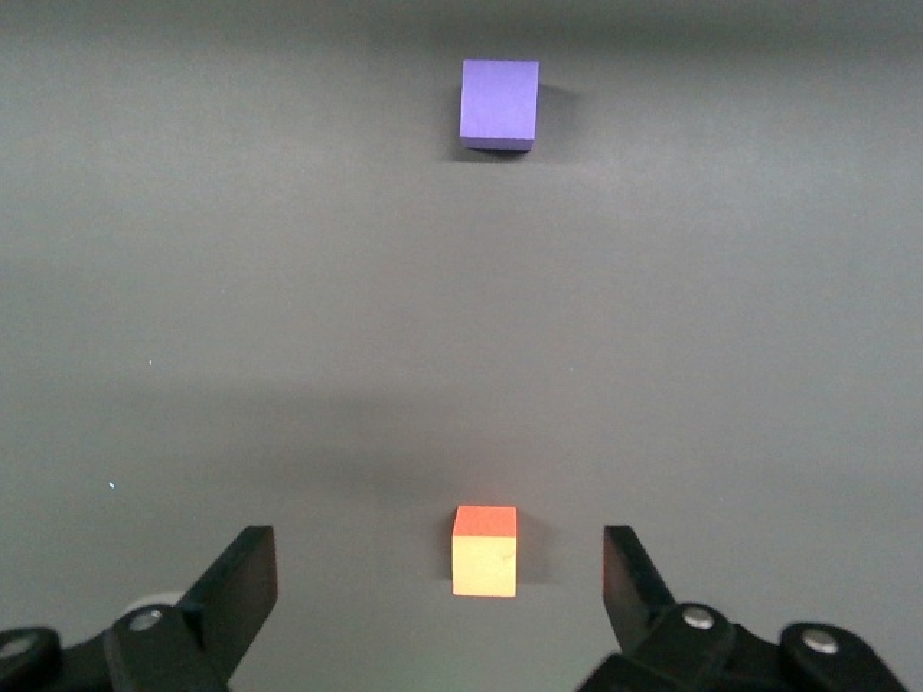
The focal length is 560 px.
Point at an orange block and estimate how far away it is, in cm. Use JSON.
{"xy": [485, 529], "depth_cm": 53.7}
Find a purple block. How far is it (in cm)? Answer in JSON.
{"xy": [498, 87], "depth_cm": 44.5}
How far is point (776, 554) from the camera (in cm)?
56.7
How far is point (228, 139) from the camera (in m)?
0.53
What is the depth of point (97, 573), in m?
0.63
